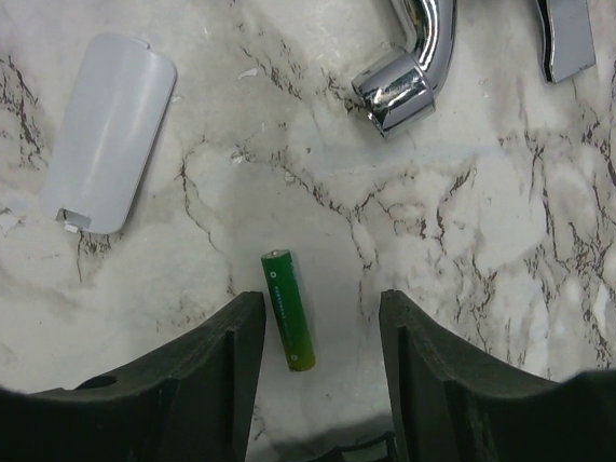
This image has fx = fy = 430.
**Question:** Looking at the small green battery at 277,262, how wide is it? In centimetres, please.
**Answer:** 1.0 cm

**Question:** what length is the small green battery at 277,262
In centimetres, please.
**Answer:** 4.5 cm

